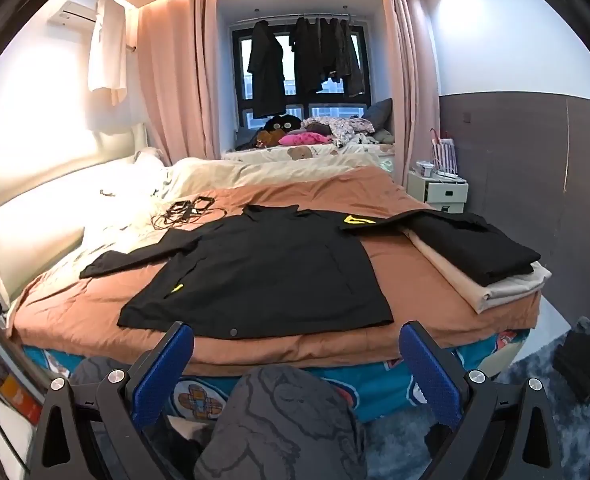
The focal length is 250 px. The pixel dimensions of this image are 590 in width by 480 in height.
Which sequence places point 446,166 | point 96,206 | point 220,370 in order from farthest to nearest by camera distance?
point 446,166, point 96,206, point 220,370

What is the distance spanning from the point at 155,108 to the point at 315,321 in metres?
2.084

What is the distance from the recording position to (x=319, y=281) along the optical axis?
517mm

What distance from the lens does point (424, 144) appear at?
67.36 inches

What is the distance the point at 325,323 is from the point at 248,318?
14.1cm

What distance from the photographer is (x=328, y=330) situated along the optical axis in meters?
0.387

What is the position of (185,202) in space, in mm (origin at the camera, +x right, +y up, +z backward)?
(-559, 198, -1166)

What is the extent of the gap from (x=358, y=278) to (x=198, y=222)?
788 millimetres

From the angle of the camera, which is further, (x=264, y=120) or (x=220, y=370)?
(x=264, y=120)

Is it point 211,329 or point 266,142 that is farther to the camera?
point 266,142

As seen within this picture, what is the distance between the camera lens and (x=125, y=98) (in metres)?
1.458

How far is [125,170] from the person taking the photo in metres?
1.298

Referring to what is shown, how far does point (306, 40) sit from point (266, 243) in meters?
2.078

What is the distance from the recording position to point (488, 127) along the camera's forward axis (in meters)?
1.192

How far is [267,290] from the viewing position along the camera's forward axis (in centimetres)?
50.1

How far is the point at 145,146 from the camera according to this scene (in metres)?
1.664

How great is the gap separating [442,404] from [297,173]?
4.497 feet

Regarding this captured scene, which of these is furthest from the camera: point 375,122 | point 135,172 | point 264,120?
point 264,120

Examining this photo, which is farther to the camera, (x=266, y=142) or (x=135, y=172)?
(x=266, y=142)

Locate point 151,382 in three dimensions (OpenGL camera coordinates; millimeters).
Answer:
(-52, -50, -66)

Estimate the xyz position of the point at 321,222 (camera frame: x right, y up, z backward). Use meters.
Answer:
(0.089, 0.059, -0.843)

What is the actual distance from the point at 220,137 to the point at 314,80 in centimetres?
97.0

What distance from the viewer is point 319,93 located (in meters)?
2.424
